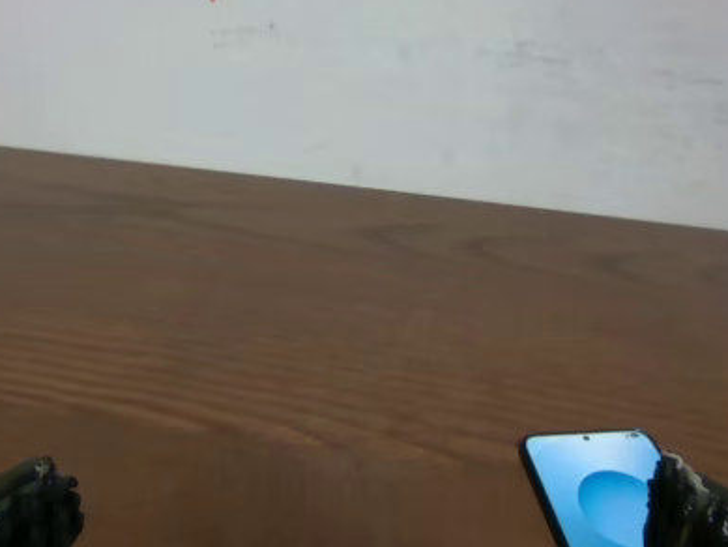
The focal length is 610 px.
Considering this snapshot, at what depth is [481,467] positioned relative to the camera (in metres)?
0.312

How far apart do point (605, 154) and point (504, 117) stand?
104mm

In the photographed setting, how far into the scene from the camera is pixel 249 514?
27.7cm

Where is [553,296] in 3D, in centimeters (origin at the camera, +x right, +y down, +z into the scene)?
(14.4, 1.8, 46.2)

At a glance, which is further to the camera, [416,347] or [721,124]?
[721,124]

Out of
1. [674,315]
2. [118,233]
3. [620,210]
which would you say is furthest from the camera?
[620,210]

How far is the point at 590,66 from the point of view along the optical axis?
539 millimetres

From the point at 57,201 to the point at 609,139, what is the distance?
503 mm

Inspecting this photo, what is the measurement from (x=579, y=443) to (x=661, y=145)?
14.31 inches

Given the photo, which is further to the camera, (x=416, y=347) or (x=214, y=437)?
(x=416, y=347)

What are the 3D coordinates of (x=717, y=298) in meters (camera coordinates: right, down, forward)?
(0.282, 0.020, 0.480)

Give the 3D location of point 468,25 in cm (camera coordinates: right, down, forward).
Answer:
(9.1, -21.6, 53.1)

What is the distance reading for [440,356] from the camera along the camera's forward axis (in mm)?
389

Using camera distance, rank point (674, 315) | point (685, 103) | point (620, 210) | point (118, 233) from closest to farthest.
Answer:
1. point (674, 315)
2. point (118, 233)
3. point (685, 103)
4. point (620, 210)

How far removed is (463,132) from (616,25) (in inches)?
6.17

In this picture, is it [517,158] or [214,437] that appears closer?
[214,437]

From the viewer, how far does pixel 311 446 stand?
314 mm

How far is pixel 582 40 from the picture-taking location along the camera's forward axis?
0.529 meters

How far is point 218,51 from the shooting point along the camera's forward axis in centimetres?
56.3

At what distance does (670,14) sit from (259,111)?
1.223 ft

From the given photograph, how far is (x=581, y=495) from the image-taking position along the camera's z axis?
29.1cm

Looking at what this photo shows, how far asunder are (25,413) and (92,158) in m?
0.373

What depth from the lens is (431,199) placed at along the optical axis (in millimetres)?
603
